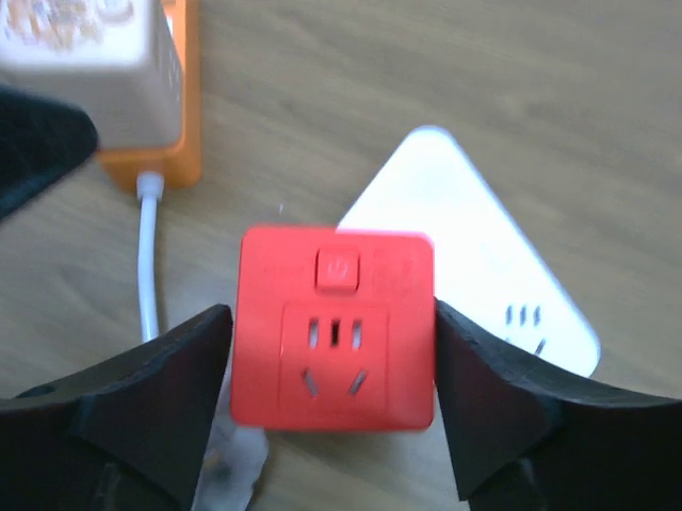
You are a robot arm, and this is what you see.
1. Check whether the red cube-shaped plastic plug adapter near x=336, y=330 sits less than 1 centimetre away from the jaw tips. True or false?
false
